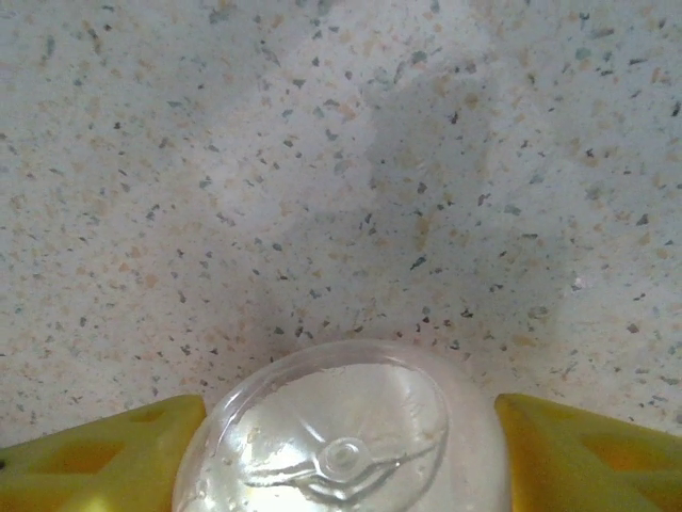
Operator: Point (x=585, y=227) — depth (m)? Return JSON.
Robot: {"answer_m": 0.093}
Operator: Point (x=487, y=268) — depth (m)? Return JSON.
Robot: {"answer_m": 0.100}
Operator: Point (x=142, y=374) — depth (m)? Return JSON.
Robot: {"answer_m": 0.129}
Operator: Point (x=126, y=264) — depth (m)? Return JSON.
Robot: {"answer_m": 0.118}
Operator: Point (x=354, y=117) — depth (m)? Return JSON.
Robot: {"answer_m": 0.095}
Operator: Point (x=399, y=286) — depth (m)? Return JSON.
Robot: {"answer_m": 0.105}
